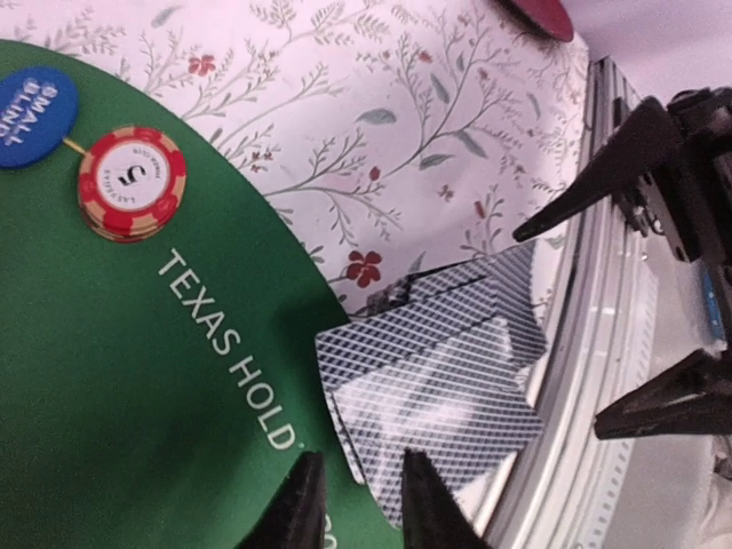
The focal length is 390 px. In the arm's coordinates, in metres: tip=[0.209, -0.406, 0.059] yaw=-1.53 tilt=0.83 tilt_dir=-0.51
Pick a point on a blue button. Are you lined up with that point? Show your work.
Blue button: pixel (41, 119)
Going straight down, the gripper lands at: (294, 432)
Error right in the image ~ -0.116 m
Error up in the image ~ 0.112 m
Image right, in the arm's axes = (cos(yaw), sin(yaw)) = (cos(-1.53), sin(-1.53)) = (0.041, -0.999)
Image up, in the arm's axes = (-sin(yaw), cos(yaw)) = (0.999, 0.041)
Move = error right * image right + error up * image up = -0.116 * (0.041, -0.999) + 0.112 * (0.999, 0.041) = (0.107, 0.120) m
Goal = tip + move = (0.209, -0.406) + (0.107, 0.120) = (0.316, -0.286) m
Length of the move = sqrt(0.107**2 + 0.120**2) = 0.161 m
Lined up (within 0.02 m)? 0.161 >= 0.02, so no
